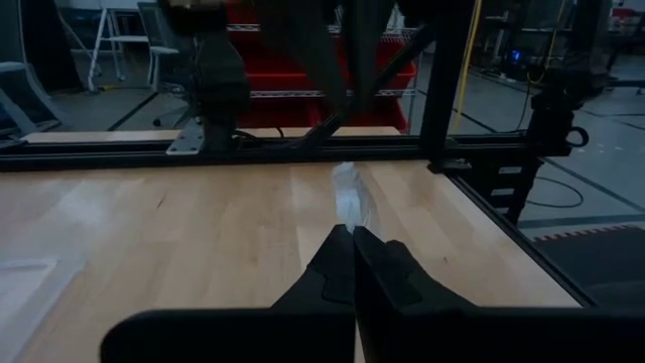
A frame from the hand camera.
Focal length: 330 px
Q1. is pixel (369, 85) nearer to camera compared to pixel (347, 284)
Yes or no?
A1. no

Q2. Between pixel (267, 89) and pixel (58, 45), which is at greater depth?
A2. pixel (58, 45)

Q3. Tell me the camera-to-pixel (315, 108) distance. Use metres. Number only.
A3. 1.84

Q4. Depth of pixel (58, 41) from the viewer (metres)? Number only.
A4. 3.42

